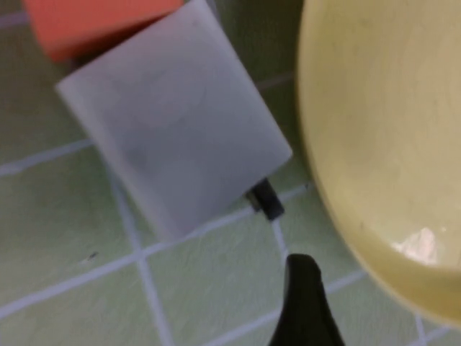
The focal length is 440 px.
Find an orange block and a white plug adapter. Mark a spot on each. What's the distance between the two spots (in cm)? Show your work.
Orange block: at (93, 21), depth ≈ 10.1 cm
White plug adapter: at (172, 119), depth ≈ 11.3 cm
Offset in the image plane ≈ 2.6 cm
Depth offset = 11.3 - 10.1 = 1.2 cm
Total distance = √(offset in the image plane² + depth offset²) = √(2.6² + 1.2²) = 2.9 cm
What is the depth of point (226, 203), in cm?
11.8
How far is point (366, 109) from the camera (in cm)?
16.4
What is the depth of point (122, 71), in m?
0.109
